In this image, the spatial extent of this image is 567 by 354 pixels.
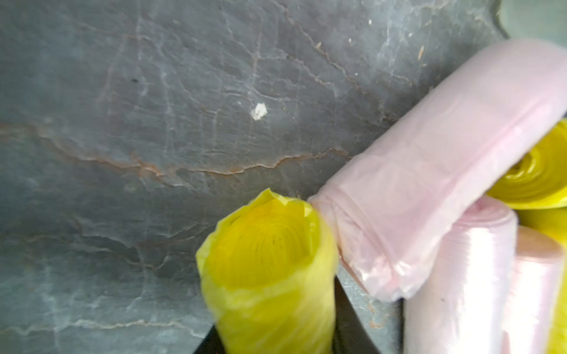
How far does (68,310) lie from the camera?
0.284 ft

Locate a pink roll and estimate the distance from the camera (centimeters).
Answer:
[430, 171], 7.6 centimeters

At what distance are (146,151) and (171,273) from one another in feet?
0.183

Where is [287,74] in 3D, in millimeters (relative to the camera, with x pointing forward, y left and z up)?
(95, -1, 44)

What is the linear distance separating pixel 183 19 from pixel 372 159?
9.4cm

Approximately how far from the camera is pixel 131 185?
3.35 inches

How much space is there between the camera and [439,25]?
11.5 cm

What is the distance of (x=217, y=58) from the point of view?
0.086 metres

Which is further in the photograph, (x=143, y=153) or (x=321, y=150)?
(x=321, y=150)

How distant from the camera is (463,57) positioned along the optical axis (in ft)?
0.409

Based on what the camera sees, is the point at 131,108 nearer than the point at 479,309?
Yes

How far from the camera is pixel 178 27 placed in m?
0.080

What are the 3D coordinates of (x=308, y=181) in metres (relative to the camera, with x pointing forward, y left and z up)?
(0.109, -0.012, -0.005)

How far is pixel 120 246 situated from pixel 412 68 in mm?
173

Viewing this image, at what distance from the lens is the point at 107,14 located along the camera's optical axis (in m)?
0.073

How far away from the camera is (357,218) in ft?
0.237

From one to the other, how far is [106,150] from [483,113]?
0.156 meters

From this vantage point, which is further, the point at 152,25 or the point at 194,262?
the point at 194,262
